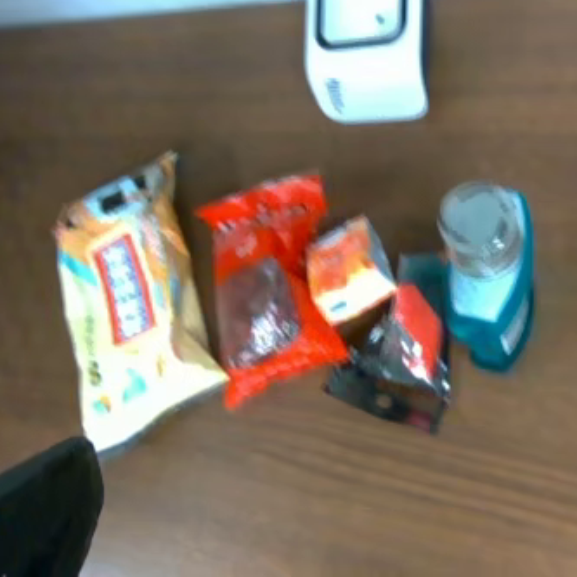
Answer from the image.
Which of the bottle @ (484, 210) or the yellow wet-wipe pack sits with a smaller gap to the image's upper border?
Answer: the bottle
Which side of the bottle @ (484, 210), left or right, should a spoon go if it must sit between the bottle @ (484, 210) and the yellow wet-wipe pack in the picture?
Answer: left
In a copy of this image mirrored top-to-bottom, is the yellow wet-wipe pack to the right or left of the bottle @ (484, 210)?
Answer: left
If the camera moved only as far as the bottle @ (484, 210) is away, would it still fall short of the yellow wet-wipe pack?
Answer: yes
Moving straight from the camera at a steady speed, which of the bottle @ (484, 210) or the yellow wet-wipe pack would be reached later?
Answer: the yellow wet-wipe pack
